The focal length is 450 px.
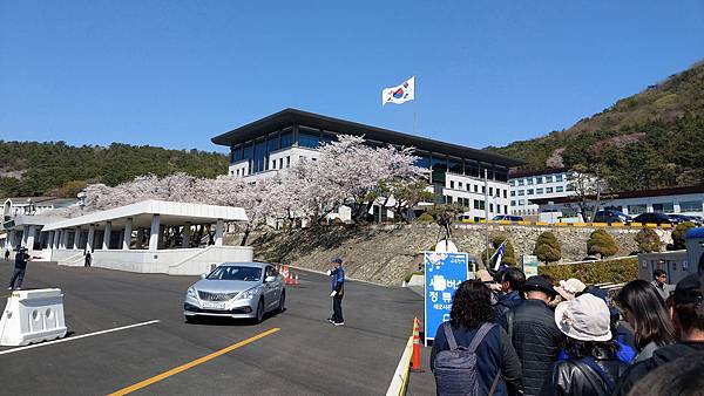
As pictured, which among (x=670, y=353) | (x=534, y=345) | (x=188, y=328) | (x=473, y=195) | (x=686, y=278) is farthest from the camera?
(x=473, y=195)

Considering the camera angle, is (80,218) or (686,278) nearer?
(686,278)

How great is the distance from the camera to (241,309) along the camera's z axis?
11906mm

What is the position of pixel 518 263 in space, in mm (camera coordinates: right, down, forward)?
(15162, 5947, 41219)

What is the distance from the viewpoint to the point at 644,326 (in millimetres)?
2945

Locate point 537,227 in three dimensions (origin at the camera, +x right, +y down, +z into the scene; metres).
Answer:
(18.64, 3.00, 45.25)

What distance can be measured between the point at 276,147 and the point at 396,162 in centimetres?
2320

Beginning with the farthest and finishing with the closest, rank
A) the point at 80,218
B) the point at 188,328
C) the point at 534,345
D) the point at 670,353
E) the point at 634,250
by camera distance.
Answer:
1. the point at 80,218
2. the point at 634,250
3. the point at 188,328
4. the point at 534,345
5. the point at 670,353

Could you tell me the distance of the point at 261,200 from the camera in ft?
197

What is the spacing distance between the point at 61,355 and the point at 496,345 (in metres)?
8.12

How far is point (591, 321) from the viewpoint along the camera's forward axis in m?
2.86

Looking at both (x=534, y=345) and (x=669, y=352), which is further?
(x=534, y=345)

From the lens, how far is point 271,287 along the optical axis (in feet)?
45.6

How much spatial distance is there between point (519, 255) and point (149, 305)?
34.8 metres

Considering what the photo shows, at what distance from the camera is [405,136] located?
70.3 meters

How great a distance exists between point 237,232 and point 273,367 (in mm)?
63494

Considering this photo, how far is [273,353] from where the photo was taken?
895cm

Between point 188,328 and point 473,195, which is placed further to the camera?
point 473,195

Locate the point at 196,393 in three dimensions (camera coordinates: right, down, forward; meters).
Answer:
(-2.14, 2.68, 6.20)

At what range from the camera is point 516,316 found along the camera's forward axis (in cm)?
418

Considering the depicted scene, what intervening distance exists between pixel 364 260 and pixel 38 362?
3438cm

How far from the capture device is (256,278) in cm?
1337

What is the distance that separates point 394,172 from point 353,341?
39.4m
